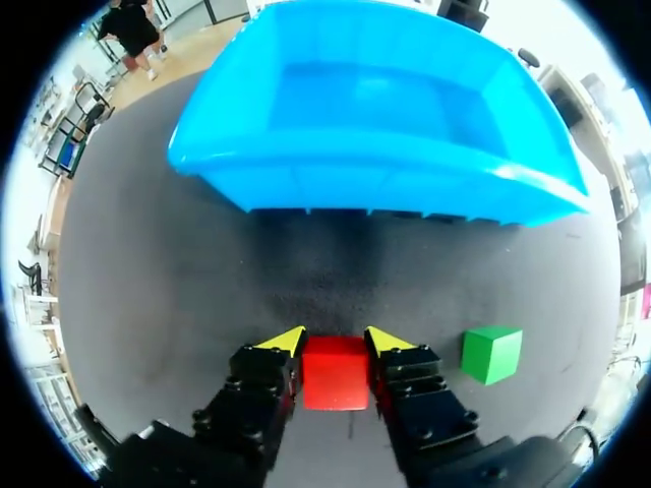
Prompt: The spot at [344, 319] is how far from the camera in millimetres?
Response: 113

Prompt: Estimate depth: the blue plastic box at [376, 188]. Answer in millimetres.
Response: 86

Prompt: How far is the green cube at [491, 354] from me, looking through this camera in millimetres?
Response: 83

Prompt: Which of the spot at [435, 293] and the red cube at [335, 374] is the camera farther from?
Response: spot at [435, 293]

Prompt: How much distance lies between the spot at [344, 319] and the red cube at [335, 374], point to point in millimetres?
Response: 36

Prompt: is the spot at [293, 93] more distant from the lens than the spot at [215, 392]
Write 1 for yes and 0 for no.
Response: 1

